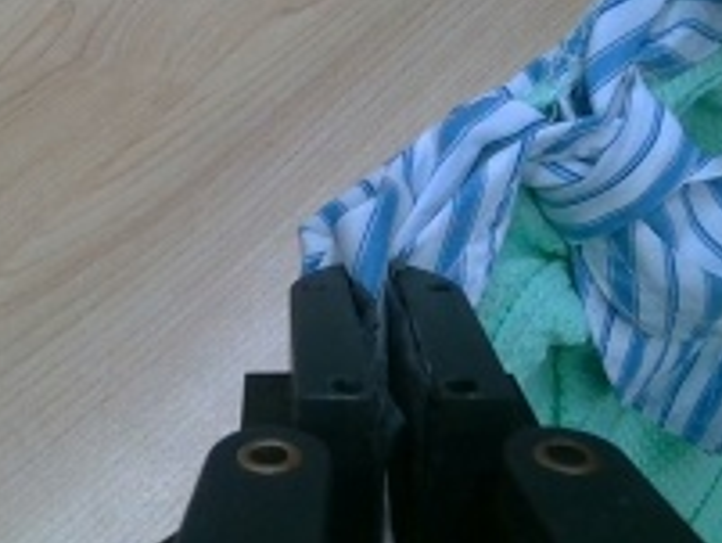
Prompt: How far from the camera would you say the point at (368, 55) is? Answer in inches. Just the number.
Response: 9.5

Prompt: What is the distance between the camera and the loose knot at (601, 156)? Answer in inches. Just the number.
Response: 4.2

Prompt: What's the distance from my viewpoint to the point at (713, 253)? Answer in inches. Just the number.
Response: 4.5

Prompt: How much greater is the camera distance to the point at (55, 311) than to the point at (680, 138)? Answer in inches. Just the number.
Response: 3.8

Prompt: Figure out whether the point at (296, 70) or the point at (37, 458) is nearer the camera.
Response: point at (37, 458)

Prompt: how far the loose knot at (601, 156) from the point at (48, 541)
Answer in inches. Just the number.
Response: 6.2

